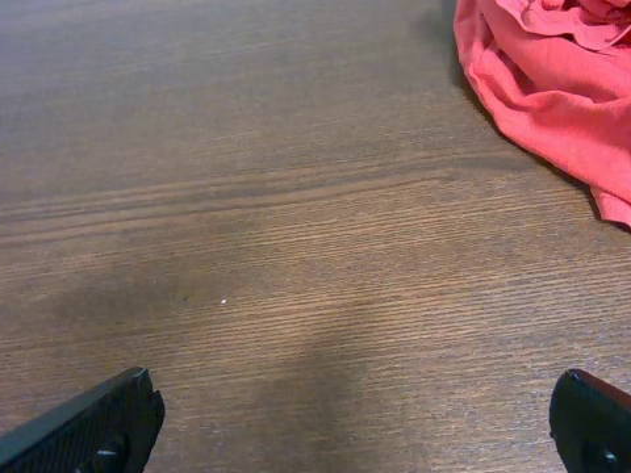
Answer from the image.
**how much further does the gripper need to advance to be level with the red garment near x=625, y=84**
Approx. 165 mm

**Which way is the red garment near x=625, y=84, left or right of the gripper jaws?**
Right

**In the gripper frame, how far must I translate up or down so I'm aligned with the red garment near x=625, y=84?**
Up: 51 mm

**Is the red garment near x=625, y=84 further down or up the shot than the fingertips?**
Up

